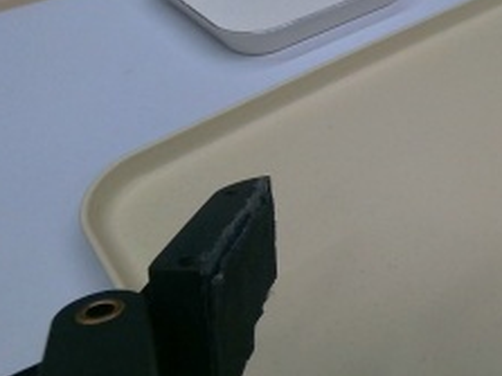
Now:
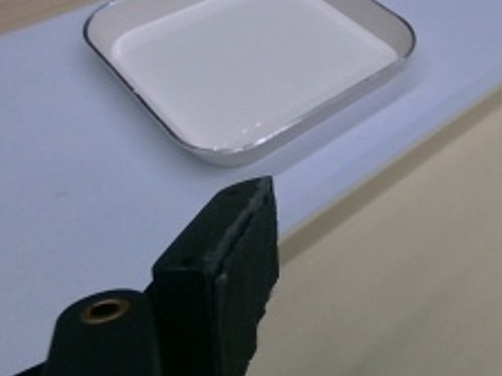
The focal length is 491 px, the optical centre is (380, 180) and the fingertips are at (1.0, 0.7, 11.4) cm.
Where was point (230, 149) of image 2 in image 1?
[256, 31]
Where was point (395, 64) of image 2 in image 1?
out of view
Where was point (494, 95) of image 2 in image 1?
[466, 3]
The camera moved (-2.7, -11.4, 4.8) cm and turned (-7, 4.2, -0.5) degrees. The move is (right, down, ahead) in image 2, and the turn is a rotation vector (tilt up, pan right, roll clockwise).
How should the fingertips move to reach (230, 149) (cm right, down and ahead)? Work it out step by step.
Same point in image 1: (256, 31)
Lens distortion: small
With the camera's turn undone = (256, 31) rotated by (7, -4.2, 0.5) degrees = (212, -43)
Disparity in y = -43 − 149 = -192 px
Pixels from centre = -43 − 180 = -223 px
Depth = (focal length × move down − pixels from centre × move ahead) / disparity = (491 × (-11.4) − (-223) × 4.8) / (-192) = (-5597.4 − (-1070.4)) / (-192) = -4527 / (-192) = 23.6 cm
Right of the camera = (x − centre x) × depth / focal length = (230 − 380) × 23.6 / 491 = -7.2 cm
Down from the camera = (y − centre y) × depth / focal length = (149 − 180) × 23.6 / 491 = -1.5 cm
Offset = (right, down, depth) − fingertips = (-7.2, -1.5, 23.6) − (1.0, 0.7, 11.4) = (-8.2, -2.2, 12.2) cm
Between the fingers? no
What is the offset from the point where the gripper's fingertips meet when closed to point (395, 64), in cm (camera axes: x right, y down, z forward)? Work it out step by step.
Same point in image 1: out of view, so can't triangulate
Depth by eye ≈ 28.8 cm
Right of the camera = (x − centre x) × depth / focal length = (395 − 380) × 28.8 / 491 = 0.9 cm
Down from the camera = (y − centre y) × depth / focal length = (64 − 180) × 28.8 / 491 = -6.8 cm
Offset = (right, down, depth) − fingertips = (0.9, -6.8, 28.8) − (1.0, 0.7, 11.4) = (-0.1, -7.5, 17.4) cm
Between the fingers? no
